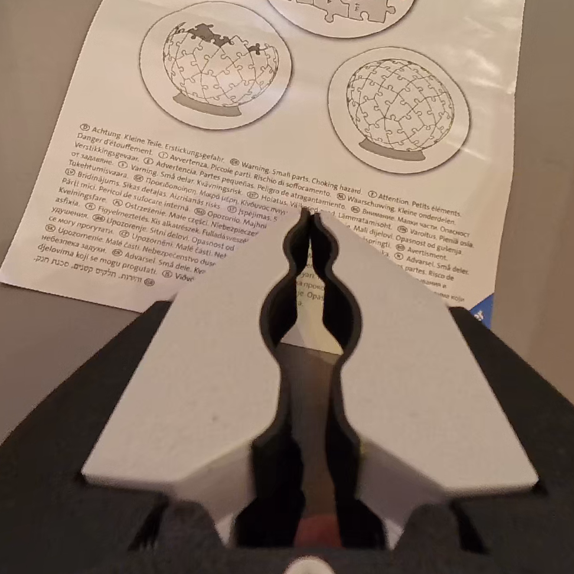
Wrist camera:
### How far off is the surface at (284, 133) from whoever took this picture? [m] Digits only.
0.158

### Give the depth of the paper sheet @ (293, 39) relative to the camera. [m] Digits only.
0.164

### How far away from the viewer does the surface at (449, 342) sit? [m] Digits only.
0.086

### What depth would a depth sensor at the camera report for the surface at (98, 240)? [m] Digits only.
0.148

